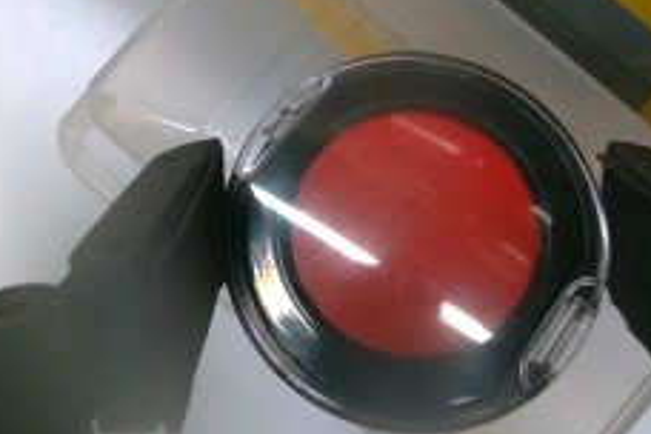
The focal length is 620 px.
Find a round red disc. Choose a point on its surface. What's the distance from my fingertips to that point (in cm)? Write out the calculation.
Where the fingertips would meet: pixel (404, 180), depth ≈ 11.2 cm
Round red disc: pixel (412, 238), depth ≈ 8.8 cm
Ahead = object depth - fingertip depth = 8.8 - 11.2 = -2.4 cm
Right of the fingertips ≈ -0.1 cm
Down from the fingertips ≈ 0.7 cm
Distance = √(ahead² + right² + down²) = √((-2.4)² + (-0.1)² + 0.7²) = 2.5 cm
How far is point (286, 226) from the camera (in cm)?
9.1
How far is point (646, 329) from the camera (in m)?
0.09
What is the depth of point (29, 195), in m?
0.31
